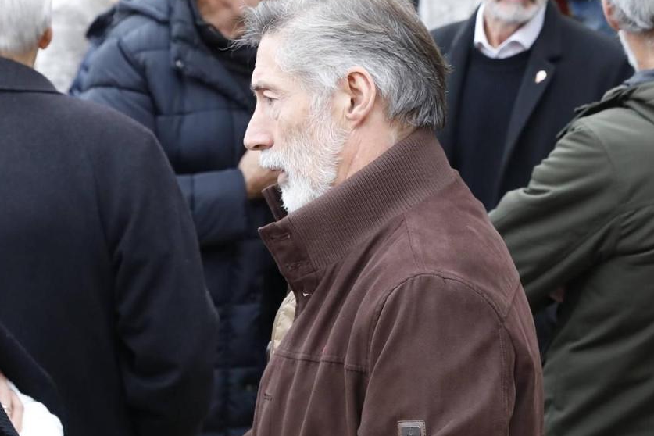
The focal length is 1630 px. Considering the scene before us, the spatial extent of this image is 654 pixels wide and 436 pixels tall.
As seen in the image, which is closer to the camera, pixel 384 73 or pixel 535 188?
pixel 384 73

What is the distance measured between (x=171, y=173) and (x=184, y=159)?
70cm

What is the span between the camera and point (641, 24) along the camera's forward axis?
123 inches

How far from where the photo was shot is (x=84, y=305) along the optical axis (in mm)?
3144

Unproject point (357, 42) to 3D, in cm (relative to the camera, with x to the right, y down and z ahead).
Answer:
(4, -24, 227)

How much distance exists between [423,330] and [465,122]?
2.21 m

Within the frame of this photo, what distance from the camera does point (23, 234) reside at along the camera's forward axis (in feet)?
10.0

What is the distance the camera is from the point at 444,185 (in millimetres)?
2270

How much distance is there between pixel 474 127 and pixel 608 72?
372 millimetres

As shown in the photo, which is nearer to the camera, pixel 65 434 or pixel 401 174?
pixel 401 174

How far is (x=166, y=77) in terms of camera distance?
3924mm

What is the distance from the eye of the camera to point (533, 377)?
2194 millimetres

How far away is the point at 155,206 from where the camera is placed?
315 centimetres

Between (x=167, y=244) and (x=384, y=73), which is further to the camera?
(x=167, y=244)

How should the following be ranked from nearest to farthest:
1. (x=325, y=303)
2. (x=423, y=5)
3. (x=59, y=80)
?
(x=325, y=303) → (x=59, y=80) → (x=423, y=5)

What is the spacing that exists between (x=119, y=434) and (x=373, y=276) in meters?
1.27

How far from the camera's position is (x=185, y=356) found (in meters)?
3.25

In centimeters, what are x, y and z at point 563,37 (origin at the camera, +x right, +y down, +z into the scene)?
(61, -47, 423)

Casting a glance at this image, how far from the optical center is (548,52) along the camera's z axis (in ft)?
13.8

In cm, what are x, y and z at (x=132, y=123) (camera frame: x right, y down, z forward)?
(-38, -18, 317)

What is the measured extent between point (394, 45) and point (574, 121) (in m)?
0.89

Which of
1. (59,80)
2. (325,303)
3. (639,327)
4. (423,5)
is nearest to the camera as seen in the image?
(325,303)

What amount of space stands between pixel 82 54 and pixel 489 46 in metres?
1.83
